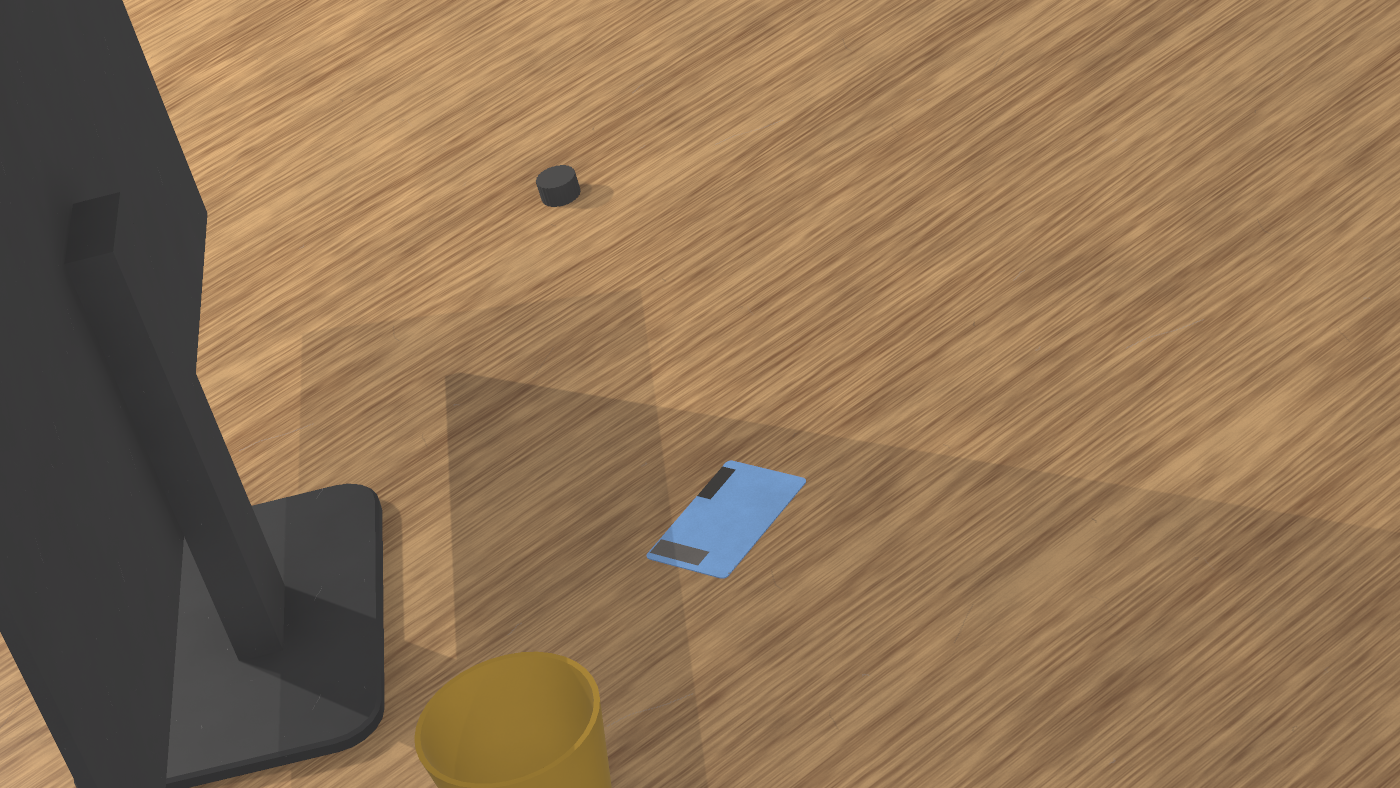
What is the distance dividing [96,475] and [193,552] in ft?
0.496

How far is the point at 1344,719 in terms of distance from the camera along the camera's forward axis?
143.9cm

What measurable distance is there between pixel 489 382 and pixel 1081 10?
48.3 centimetres

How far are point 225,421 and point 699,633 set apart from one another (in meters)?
0.400

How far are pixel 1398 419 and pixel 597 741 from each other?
474 millimetres

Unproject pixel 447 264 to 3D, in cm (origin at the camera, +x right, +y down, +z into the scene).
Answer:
(-16.1, -8.2, 192.8)

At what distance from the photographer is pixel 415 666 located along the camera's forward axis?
162.6 cm

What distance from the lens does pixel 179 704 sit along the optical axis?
5.350 feet

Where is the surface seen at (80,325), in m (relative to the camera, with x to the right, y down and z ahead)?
(-0.306, -0.034, 1.496)

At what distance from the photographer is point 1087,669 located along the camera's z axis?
4.939 ft

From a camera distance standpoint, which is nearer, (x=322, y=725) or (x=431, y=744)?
(x=431, y=744)

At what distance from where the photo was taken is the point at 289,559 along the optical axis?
170.8 cm

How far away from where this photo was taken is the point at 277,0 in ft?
7.431

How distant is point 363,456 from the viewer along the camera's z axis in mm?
1787

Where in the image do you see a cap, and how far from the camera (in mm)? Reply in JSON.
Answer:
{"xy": [558, 185], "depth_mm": 1944}

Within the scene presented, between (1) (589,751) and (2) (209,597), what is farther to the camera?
(2) (209,597)

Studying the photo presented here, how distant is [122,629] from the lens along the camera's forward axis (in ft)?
4.719

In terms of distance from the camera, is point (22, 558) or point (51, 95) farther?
point (51, 95)
